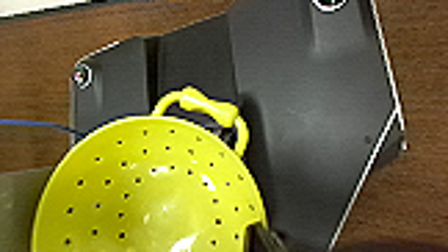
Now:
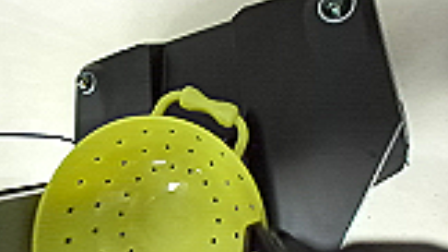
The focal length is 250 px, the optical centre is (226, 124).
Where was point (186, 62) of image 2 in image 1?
[182, 56]
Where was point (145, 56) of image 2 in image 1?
[139, 51]
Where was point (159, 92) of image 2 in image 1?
[155, 87]
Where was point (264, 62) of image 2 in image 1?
[259, 54]
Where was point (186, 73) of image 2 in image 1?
[182, 67]
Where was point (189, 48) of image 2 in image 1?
[184, 42]
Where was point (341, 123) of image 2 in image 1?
[338, 115]
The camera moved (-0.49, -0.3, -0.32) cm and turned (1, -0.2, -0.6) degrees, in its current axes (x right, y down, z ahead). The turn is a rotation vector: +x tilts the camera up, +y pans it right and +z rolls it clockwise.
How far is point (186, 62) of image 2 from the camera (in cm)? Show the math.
In image 1: (182, 56)
Lens distortion: small
Corrected for the turn = (182, 56) rotated by (-1, 0.2, 0.6) degrees = (184, 60)
Disparity in x = 184 - 186 = -2 px, too small to triangulate
Depth by eye ≈ 53.6 cm
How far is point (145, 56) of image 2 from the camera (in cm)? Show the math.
In image 1: (139, 51)
Lens distortion: small
Corrected for the turn = (139, 51) rotated by (-1, 0.2, 0.6) degrees = (141, 55)
Disparity in x = 141 - 145 = -4 px, too small to triangulate
Depth by eye ≈ 53.2 cm
